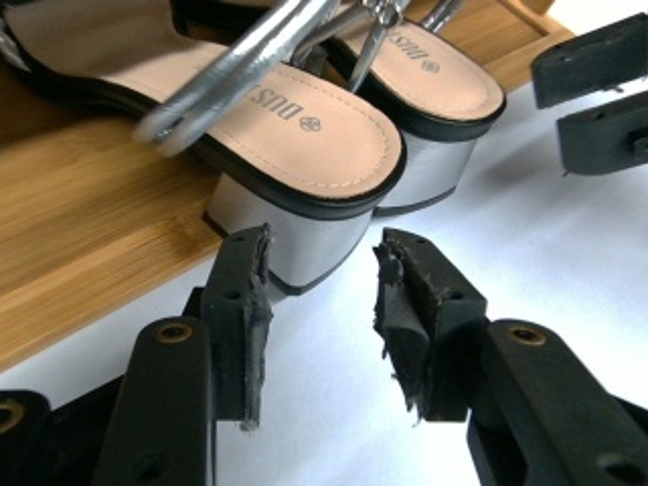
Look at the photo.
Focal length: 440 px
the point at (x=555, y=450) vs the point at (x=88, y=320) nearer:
the point at (x=555, y=450)
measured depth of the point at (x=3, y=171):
157 millimeters
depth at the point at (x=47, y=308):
136 millimeters
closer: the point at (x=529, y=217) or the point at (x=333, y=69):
the point at (x=333, y=69)
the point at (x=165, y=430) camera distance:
54 millimeters
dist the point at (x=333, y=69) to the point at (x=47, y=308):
136 millimeters
